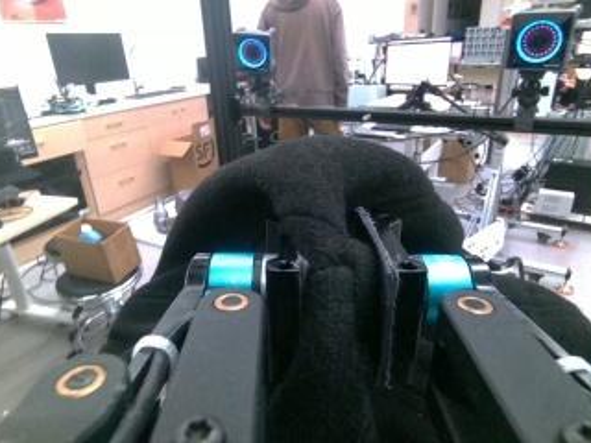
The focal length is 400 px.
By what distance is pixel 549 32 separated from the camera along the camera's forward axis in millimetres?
920

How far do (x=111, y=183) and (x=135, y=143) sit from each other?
1.197 ft

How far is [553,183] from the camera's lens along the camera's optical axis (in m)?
2.71

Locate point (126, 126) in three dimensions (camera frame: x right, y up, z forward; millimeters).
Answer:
(-1244, 701, 2915)

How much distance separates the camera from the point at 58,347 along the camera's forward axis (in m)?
1.75

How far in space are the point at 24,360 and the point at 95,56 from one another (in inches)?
86.93

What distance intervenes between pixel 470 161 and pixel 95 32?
3.19 meters

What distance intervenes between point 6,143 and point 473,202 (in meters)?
2.97

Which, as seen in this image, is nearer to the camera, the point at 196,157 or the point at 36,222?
the point at 36,222

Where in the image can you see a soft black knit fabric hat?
[316,194]

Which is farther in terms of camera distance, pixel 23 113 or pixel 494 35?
pixel 494 35

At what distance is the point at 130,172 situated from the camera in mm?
3019

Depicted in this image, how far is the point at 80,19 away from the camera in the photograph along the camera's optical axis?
2.96 meters

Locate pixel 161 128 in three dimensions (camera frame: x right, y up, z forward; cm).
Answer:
(-107.8, 75.1, 319.5)

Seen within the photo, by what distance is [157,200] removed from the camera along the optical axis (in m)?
2.99

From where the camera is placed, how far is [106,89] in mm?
3121

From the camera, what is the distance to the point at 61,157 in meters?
2.54

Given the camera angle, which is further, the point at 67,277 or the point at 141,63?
the point at 141,63
